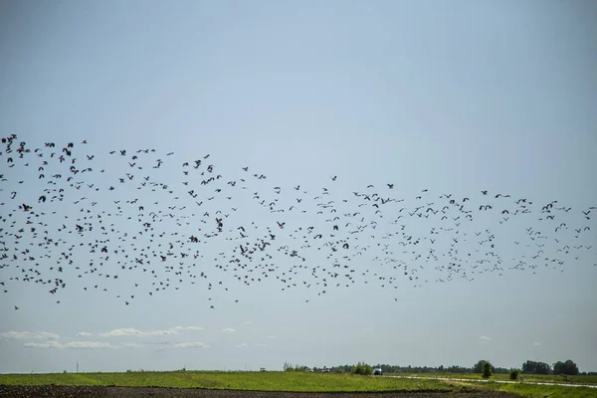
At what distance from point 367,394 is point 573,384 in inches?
1115

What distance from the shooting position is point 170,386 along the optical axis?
76562 millimetres

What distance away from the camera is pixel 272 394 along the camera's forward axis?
6812 centimetres

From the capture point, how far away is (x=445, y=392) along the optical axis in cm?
7406

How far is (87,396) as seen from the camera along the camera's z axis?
187ft

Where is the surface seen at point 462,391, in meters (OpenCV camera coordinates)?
(21.48, 25.27, 76.81)

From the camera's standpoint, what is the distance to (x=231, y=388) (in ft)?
253

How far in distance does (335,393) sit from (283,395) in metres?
9.18

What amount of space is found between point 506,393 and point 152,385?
1782 inches

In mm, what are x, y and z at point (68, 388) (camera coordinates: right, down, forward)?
(-25705, 21153, 65312)

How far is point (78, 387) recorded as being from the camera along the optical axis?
2640 inches

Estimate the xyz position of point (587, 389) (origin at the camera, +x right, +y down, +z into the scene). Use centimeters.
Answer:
(3090, 2037, 6256)

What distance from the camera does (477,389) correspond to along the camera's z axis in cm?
7919

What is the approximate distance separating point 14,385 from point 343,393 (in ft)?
132

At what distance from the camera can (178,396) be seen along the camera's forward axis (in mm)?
59250

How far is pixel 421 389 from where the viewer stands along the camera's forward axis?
259ft

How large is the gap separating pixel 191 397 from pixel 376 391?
1092 inches
